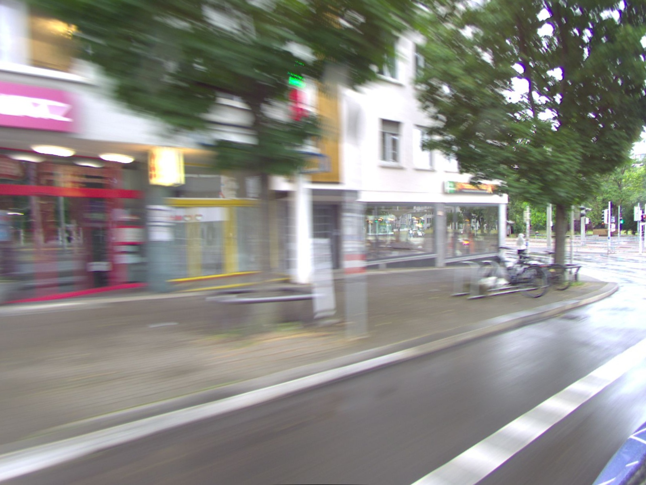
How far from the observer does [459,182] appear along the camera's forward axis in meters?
17.5

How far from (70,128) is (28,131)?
2.11ft

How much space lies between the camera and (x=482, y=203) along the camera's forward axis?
1888 centimetres

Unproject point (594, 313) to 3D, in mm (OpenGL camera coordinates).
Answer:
(5512, -1387, -8184)

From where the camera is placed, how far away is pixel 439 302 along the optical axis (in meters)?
8.14

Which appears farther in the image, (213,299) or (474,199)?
(474,199)

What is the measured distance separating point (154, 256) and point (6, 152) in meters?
3.92

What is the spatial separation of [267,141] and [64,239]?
12993mm

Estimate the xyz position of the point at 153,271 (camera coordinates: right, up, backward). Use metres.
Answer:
(-3.88, -0.64, -9.15)

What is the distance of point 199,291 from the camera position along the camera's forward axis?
8951mm

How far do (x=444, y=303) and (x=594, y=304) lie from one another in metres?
3.90

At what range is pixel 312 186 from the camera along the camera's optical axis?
1317 centimetres

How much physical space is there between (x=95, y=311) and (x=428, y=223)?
1370cm

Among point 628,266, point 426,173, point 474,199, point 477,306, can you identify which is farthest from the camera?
point 628,266

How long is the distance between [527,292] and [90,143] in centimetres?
1030

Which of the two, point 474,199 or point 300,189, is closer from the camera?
point 300,189

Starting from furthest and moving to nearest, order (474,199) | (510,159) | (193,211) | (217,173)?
1. (474,199)
2. (193,211)
3. (510,159)
4. (217,173)

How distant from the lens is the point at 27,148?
8351 mm

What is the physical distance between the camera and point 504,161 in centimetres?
1028

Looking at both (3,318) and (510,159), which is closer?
(3,318)

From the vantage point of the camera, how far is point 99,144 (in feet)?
27.3

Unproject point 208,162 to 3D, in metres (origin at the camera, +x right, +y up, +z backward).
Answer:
(-1.42, 0.96, -5.00)

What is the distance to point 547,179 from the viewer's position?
1124cm
